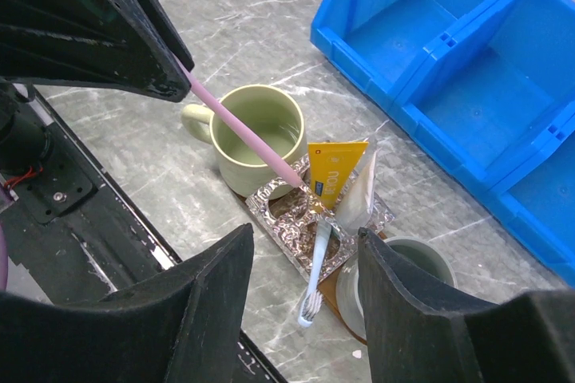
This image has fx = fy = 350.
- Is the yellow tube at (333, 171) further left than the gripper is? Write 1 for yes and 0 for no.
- 0
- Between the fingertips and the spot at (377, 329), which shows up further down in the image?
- the spot at (377, 329)
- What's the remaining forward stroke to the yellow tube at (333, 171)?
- 11.9 cm
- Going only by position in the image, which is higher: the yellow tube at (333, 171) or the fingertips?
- the yellow tube at (333, 171)
